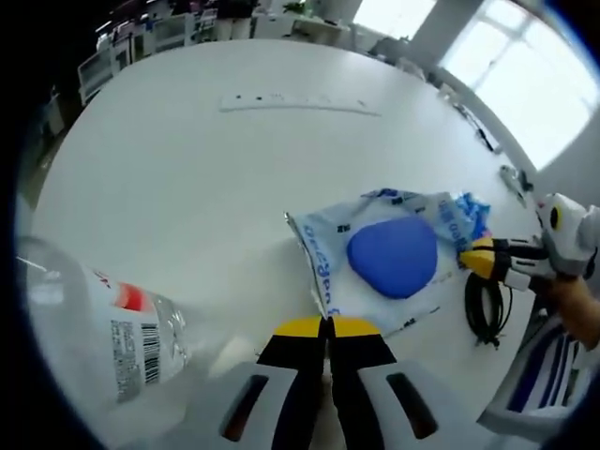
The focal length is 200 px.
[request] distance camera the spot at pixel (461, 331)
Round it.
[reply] 18 centimeters from the camera.
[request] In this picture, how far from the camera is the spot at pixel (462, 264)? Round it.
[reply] Approximately 19 centimeters.
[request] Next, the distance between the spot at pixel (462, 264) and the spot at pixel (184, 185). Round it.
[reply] Just about 32 centimeters.
